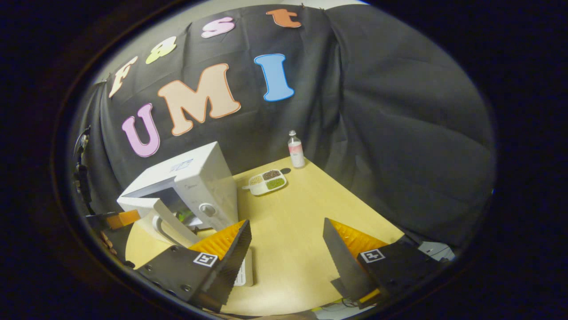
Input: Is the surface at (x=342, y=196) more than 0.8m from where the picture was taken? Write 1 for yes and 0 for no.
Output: 0
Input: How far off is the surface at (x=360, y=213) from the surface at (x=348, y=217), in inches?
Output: 1.4in
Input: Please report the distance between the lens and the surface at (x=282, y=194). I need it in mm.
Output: 514mm
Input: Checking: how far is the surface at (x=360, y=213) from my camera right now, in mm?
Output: 340mm
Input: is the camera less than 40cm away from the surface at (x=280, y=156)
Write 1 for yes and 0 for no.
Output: 0
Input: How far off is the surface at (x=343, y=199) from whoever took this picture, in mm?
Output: 408mm
